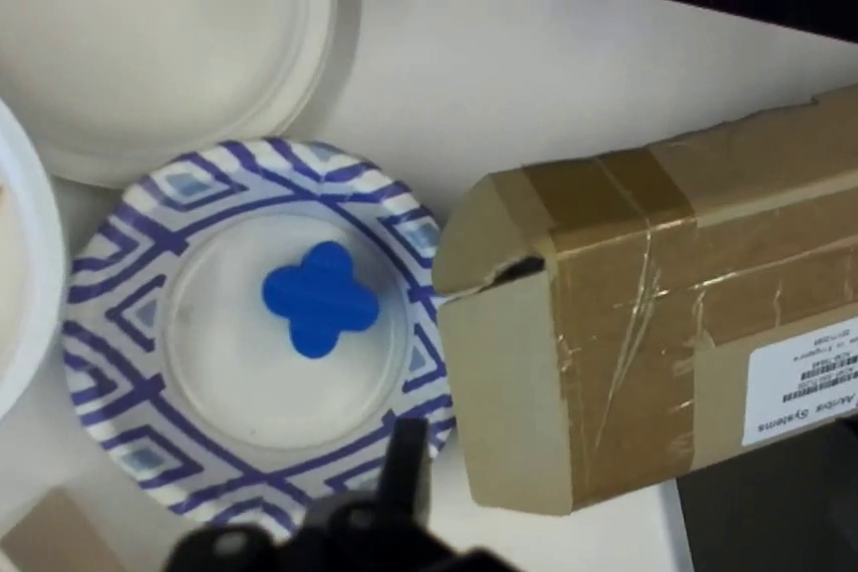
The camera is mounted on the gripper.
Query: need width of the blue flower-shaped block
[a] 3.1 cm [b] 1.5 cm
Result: a
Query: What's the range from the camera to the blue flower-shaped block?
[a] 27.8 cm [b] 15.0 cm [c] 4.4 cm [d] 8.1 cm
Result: a
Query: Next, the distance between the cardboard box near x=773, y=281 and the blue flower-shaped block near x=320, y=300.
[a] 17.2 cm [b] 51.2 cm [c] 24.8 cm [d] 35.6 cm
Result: a
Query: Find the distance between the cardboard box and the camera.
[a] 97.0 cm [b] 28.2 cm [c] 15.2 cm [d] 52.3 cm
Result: b
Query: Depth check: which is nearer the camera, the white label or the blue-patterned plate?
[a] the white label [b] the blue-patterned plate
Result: b
